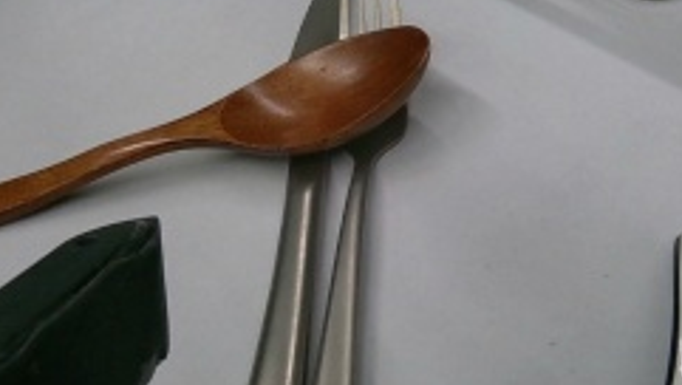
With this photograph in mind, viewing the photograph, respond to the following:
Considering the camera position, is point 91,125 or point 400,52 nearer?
point 400,52

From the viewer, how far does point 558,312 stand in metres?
0.139

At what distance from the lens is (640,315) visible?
0.134 metres

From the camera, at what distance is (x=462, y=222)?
162 mm

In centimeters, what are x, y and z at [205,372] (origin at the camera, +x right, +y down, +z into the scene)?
(-3.2, 4.3, 15.0)

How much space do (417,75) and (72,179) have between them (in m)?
0.107

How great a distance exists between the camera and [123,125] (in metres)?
0.220

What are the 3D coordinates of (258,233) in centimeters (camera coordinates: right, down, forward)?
(-2.2, 1.1, 17.4)

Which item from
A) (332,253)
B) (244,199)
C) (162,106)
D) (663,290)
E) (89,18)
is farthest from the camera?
(89,18)

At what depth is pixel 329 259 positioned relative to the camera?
162 millimetres

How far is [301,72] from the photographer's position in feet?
0.608

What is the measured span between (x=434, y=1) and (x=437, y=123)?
0.065 m

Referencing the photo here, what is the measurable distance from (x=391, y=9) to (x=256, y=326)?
133 millimetres

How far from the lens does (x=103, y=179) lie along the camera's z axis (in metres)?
0.203

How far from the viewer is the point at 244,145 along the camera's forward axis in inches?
6.96

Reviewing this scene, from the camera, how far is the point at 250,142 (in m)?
0.176

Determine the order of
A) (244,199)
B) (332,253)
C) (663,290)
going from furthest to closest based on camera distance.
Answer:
(244,199), (332,253), (663,290)

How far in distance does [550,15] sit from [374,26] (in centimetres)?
6.2

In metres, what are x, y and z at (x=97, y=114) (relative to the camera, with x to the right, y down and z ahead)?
(-0.086, -0.028, 0.227)

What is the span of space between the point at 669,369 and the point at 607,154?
2.72 inches

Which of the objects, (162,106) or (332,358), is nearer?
(332,358)

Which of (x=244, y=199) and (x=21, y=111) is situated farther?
(x=21, y=111)

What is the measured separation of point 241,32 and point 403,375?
0.156 meters
